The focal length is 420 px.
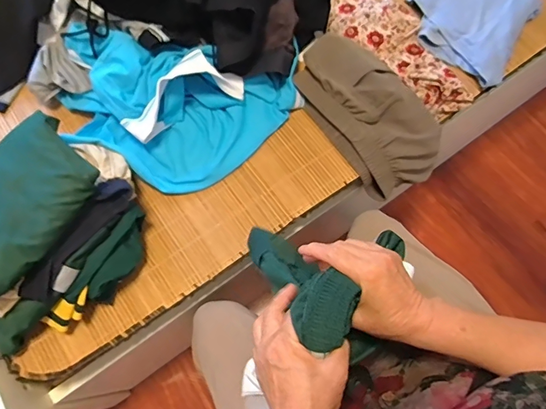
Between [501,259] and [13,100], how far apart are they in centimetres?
119.7

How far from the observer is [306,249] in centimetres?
43.5

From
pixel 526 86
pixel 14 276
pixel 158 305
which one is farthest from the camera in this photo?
pixel 526 86

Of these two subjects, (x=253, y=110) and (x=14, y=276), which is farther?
(x=253, y=110)

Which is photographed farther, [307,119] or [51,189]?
[307,119]

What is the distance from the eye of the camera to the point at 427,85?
2.471 feet

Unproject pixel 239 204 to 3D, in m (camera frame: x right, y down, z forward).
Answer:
(-0.058, 0.000, 0.741)

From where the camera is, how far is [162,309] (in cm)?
68.4

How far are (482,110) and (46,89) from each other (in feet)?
4.038

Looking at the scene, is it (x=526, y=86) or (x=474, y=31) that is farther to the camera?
(x=526, y=86)

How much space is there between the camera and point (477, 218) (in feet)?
3.834

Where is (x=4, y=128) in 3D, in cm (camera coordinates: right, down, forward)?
(-51.1, -14.4, 80.6)

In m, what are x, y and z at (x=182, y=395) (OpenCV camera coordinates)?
(-0.223, 0.472, 1.050)

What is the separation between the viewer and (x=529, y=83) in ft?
4.559

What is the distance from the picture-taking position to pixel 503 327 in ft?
1.367

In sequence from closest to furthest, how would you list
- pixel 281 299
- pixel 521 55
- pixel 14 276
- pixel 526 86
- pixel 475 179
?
pixel 281 299, pixel 14 276, pixel 521 55, pixel 475 179, pixel 526 86

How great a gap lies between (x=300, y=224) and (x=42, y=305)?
1.420ft

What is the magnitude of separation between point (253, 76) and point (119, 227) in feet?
1.188

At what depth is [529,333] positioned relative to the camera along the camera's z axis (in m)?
0.410

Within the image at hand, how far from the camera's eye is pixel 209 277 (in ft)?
2.296

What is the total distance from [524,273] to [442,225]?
23.5 centimetres

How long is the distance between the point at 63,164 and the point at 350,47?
499 millimetres

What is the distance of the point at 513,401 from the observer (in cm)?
31.0
